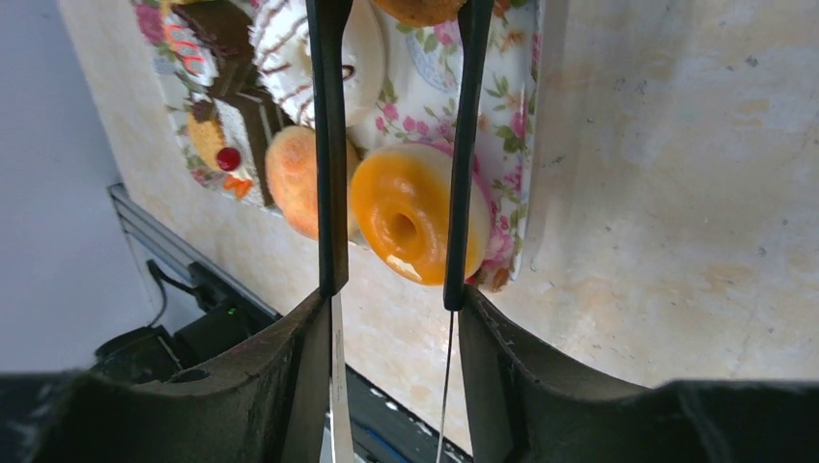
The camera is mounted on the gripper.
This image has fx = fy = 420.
- distance from fingertips to the brown oval pastry at (291, 153): 10.5 cm
- L/R offset to the flowered tray at (425, 53): 1.1 cm to the right
- the orange donut at (399, 185) distance (gripper tips): 4.7 cm
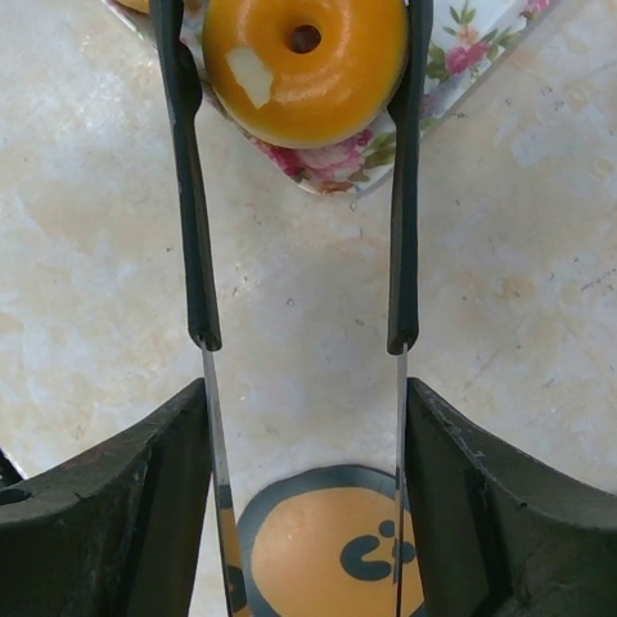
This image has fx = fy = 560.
- distance from fingertips to the doughnut at (305, 57): 10.9 cm
- L/R offset to the tray at (480, 26): 6.4 cm to the right
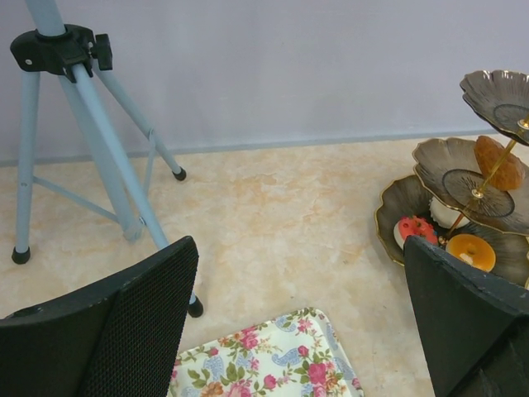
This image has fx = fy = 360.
- distance from fingertips to the glossy floral tray at (280, 359): 33.4 cm
